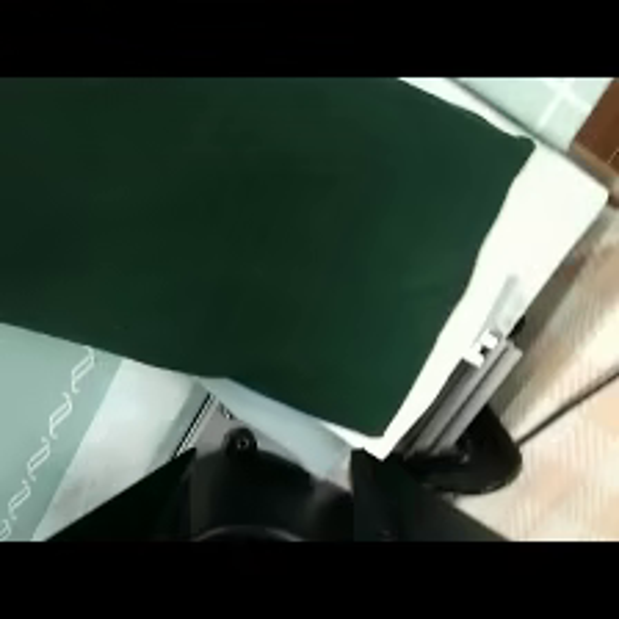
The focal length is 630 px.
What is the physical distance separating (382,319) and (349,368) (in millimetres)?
34

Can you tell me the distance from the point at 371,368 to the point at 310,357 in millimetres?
36

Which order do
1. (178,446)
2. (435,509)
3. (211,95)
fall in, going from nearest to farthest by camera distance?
1. (435,509)
2. (211,95)
3. (178,446)

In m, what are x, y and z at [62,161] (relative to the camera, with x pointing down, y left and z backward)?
(-0.085, 0.096, -0.295)

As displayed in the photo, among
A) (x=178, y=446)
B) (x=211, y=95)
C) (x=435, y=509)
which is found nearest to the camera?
(x=435, y=509)

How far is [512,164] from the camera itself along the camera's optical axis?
0.32 metres

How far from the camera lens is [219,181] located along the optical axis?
0.30 m

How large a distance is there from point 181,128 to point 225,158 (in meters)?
0.02

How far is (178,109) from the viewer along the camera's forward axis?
0.950ft

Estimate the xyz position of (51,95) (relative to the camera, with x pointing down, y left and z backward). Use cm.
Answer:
(-11.1, 9.7, -28.4)

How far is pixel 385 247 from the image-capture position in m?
0.33

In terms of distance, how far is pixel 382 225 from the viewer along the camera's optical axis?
32.1cm

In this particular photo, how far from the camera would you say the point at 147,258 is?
31.6cm

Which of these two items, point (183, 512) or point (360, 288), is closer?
point (183, 512)

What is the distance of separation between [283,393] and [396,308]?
80 mm

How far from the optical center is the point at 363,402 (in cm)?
36.5

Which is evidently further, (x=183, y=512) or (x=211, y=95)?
(x=211, y=95)

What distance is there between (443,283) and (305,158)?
101 mm

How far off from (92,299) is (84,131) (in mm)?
82

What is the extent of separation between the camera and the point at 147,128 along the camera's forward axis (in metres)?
0.29

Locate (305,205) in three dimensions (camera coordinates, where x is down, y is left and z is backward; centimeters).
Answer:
(-6.9, -1.8, -31.4)

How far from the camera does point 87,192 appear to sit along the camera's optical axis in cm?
30.1
